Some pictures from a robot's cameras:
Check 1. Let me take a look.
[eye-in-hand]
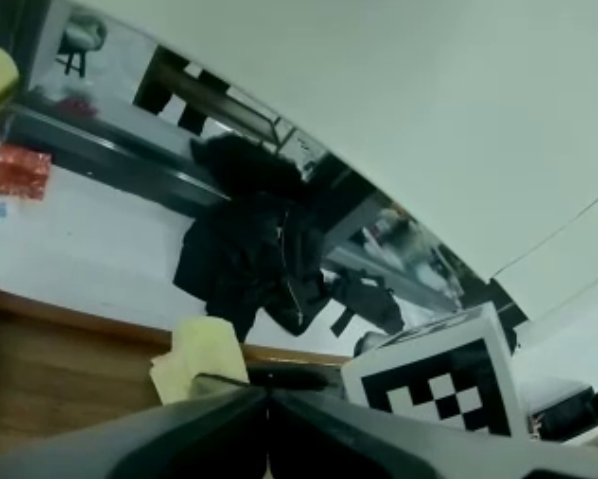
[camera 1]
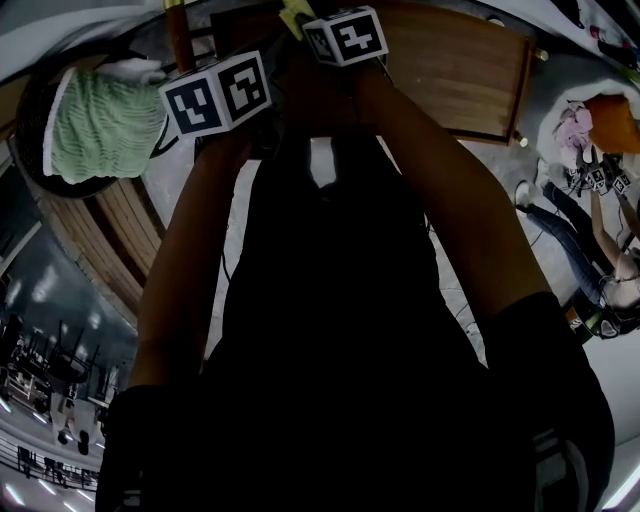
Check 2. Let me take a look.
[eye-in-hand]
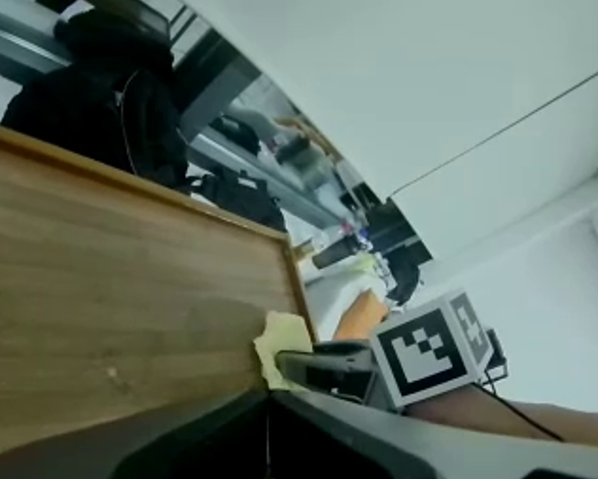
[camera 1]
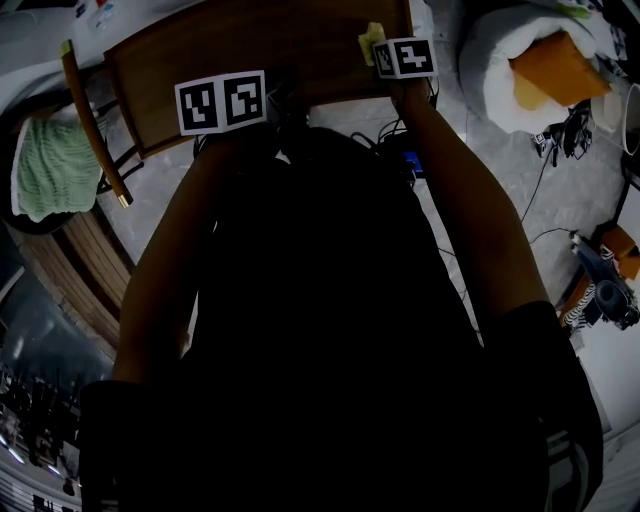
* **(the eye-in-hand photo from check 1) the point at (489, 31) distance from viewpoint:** 16.1 inches
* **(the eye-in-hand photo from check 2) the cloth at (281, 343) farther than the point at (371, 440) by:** 9.4 inches
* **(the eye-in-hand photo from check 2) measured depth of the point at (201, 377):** 8.8 inches
